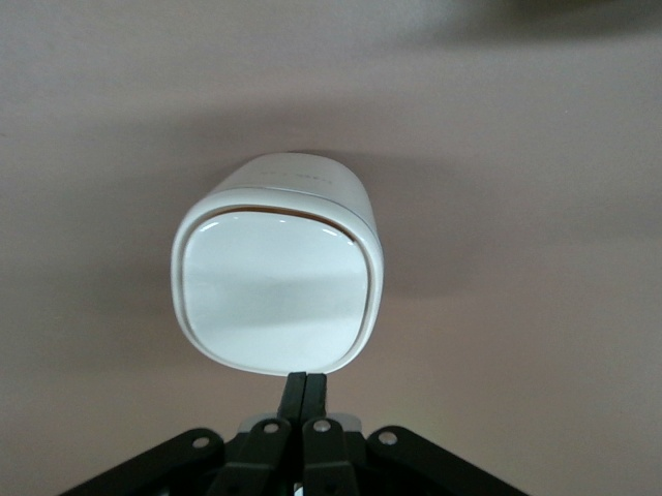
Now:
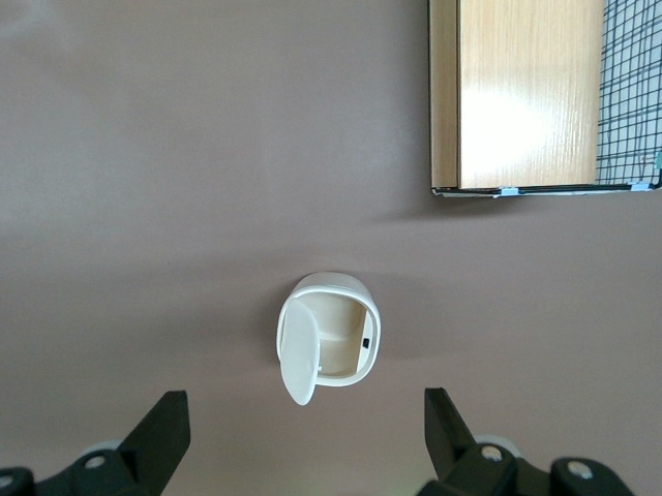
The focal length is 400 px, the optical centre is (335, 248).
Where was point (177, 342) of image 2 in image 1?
[53, 268]
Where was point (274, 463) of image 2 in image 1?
[229, 423]
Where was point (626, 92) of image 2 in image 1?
out of view
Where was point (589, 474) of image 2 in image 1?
on the gripper
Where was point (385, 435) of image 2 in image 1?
[385, 397]
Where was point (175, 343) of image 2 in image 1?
[50, 270]
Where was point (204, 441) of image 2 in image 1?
[128, 397]
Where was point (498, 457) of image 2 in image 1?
on the gripper
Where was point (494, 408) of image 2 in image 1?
[554, 369]
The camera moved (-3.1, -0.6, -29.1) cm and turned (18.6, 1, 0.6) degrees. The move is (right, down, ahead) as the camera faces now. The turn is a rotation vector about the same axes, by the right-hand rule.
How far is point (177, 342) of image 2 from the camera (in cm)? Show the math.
Match in image 1: (53, 268)
Lens distortion: small
Without the rotation = (53, 268) rotated by (-18.6, -1, -0.6) degrees = (22, 410)
Shift in x = 22 − 177 = -155 px
Pixels from centre = 22 − 335 = -313 px
Depth = (focal length × move right − pixels from centre × move ahead) / shift = (400 × (-3.1) − (-313) × (-29.1)) / (-155) = (-1240 − 9108.3) / (-155) = -10348.3 / (-155) = 66.8 cm
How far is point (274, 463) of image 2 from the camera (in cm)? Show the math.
Match in image 1: (229, 423)
Lens distortion: small
Without the rotation = (229, 423) rotated by (-18.6, -1, -0.6) degrees = (198, 614)
Shift in y = 614 − 463 = 151 px
Pixels from centre = 614 − 248 = 366 px
Depth = (focal length × move down − pixels from centre × move ahead) / shift = (400 × (-0.6) − 366 × (-29.1)) / 151 = (-240 − (-10650.6)) / 151 = 10410.6 / 151 = 68.9 cm
